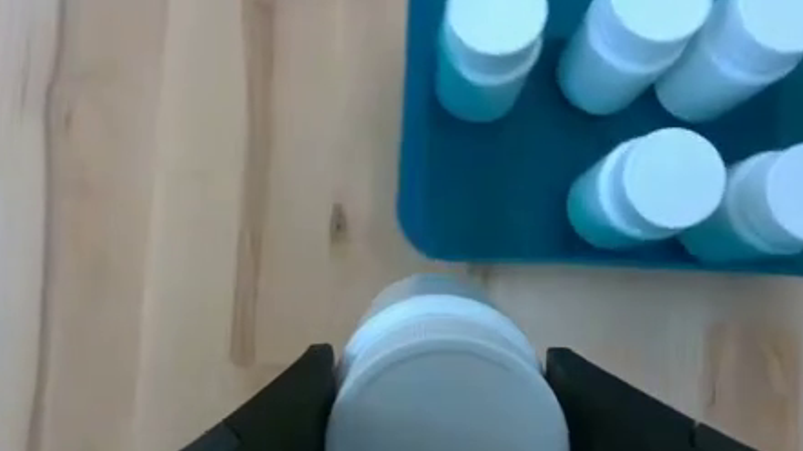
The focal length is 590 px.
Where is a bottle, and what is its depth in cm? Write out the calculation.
Location: (772, 20)
Opposite edges: (713, 4), (779, 79)
Size in pixels = √((779 - 713)² + (79 - 4)²) = 100 px
True size ≈ 3.8 cm
Distance = focal length · true size / size in pixels = 590 · 3.8 / 100 = 22.4 cm
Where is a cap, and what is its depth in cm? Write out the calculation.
Location: (498, 0)
Opposite edges: (445, 19), (545, 19)
Size in pixels = 545 - 445 = 100 px
True size ≈ 3.6 cm
Distance = focal length · true size / size in pixels = 590 · 3.6 / 100 = 21.2 cm
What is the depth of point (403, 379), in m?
0.086
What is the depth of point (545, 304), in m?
0.276
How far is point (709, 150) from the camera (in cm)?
20.3
